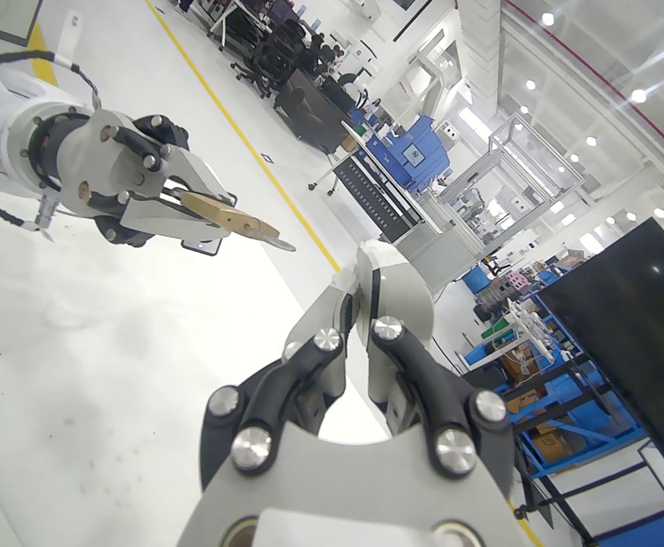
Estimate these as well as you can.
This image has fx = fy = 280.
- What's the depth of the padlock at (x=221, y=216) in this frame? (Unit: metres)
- 0.14 m
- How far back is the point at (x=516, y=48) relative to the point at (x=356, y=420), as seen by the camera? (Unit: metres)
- 4.04 m
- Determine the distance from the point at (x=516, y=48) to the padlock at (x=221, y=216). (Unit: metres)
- 7.03 m
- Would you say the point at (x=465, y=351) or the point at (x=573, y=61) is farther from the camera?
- the point at (x=573, y=61)
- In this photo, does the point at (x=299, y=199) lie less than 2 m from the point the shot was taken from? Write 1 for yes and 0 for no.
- 0
